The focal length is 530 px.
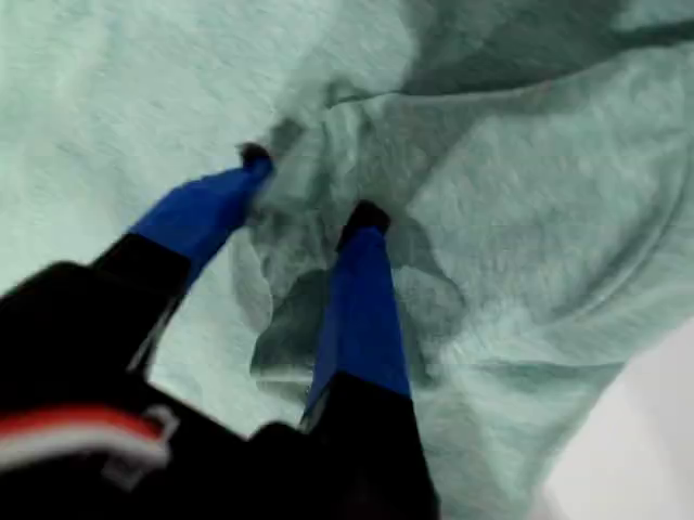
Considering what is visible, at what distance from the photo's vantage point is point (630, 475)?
153mm

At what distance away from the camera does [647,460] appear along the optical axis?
150 mm

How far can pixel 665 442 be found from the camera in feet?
0.479
